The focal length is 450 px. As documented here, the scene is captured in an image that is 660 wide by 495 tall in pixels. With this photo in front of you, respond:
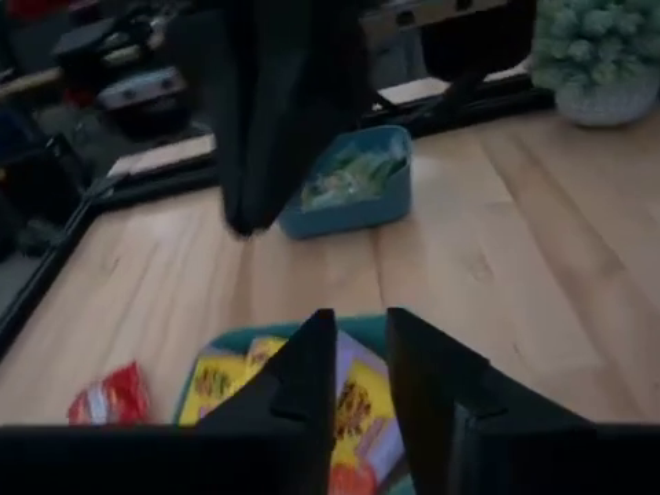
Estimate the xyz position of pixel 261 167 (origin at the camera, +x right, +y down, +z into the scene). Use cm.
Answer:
(-2.1, -2.5, 13.6)

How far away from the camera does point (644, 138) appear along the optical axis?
452mm

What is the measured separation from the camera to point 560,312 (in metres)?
0.322

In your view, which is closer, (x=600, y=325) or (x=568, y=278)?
(x=600, y=325)

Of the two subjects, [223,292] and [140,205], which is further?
[140,205]

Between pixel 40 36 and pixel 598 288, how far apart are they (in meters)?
2.698

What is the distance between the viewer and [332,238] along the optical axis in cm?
45.3

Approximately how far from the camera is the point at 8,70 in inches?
89.09

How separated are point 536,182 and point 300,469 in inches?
17.72

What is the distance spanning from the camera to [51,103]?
3215mm

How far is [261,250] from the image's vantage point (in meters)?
0.466

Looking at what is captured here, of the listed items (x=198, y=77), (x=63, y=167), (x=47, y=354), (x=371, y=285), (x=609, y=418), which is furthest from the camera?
(x=63, y=167)

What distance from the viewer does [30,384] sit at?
0.397 metres

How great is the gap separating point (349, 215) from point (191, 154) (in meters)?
0.360

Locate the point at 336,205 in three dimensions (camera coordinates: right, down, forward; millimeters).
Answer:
(5, -40, 431)

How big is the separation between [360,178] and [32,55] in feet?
8.220

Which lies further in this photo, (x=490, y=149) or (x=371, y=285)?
(x=490, y=149)

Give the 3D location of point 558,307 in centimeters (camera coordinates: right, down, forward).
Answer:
(16.5, 4.3, 32.6)

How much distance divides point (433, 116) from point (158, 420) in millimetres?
449

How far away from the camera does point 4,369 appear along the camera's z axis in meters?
0.422

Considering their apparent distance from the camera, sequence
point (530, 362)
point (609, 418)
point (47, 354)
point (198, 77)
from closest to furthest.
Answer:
point (198, 77) → point (609, 418) → point (530, 362) → point (47, 354)

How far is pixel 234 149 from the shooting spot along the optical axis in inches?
5.50

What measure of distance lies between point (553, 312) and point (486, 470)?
304mm
